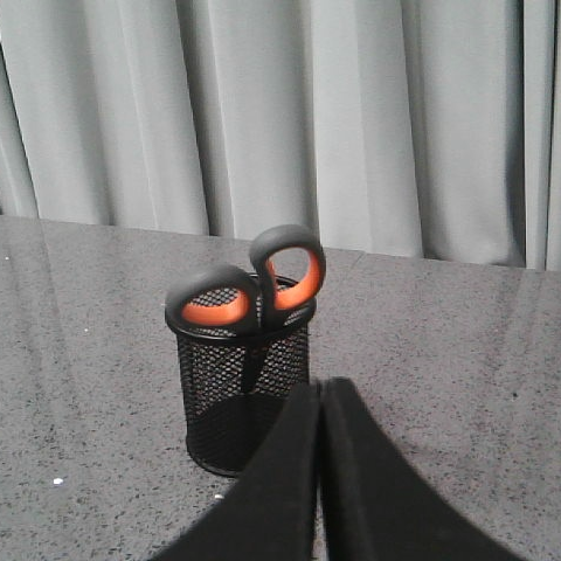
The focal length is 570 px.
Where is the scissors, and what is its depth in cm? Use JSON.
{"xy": [239, 316], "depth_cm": 28.8}
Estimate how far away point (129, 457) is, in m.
0.361
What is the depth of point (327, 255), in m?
0.676
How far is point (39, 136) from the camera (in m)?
0.776
